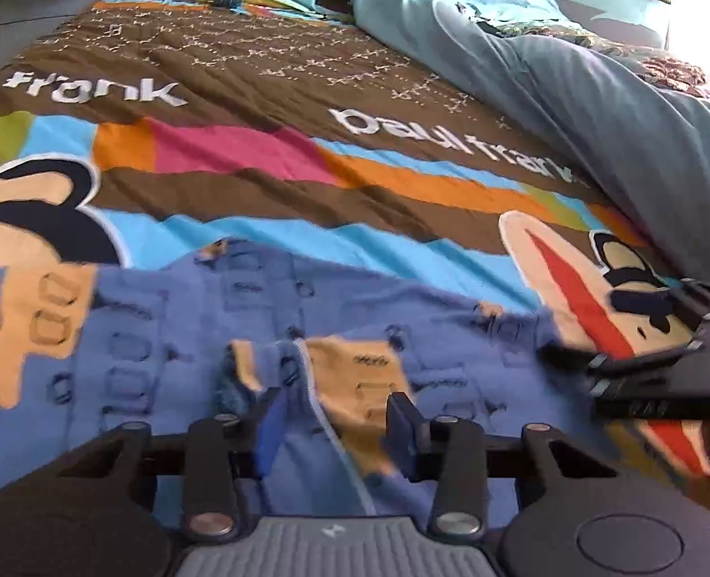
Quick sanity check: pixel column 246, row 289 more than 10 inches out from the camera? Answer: no
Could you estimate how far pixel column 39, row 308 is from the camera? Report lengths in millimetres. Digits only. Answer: 127
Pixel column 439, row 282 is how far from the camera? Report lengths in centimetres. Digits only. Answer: 28
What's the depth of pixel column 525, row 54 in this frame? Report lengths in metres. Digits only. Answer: 0.67
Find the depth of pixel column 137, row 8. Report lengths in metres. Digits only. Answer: 0.74
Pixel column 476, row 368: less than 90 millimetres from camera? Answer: no
